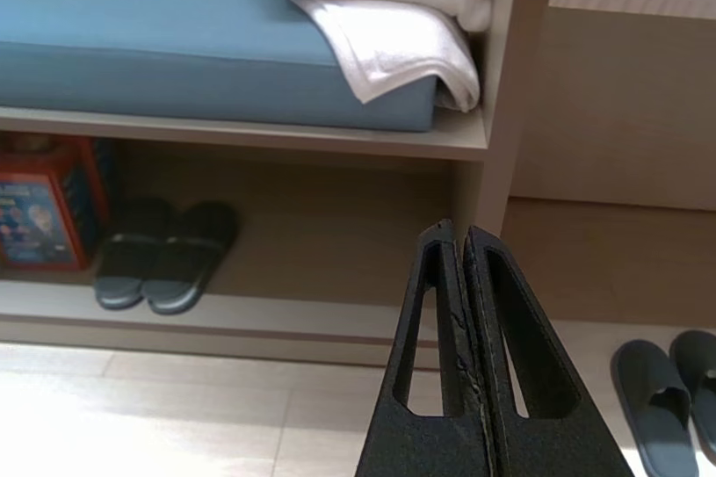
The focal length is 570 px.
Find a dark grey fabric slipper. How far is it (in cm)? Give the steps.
Location: (654, 395)
Edge pixels: (630, 425), (690, 404)
Apparent size = sqrt((690 - 630)^2 + (425 - 404)^2) = 64 px
Real size: about 10.5 cm
Depth = focal length * real size / apparent size = 570 * 10.5 / 64 = 93.5 cm
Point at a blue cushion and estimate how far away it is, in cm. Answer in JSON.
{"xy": [185, 42], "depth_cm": 66.0}
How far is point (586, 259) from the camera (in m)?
1.19
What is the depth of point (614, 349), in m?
1.02
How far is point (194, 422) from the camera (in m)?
0.86
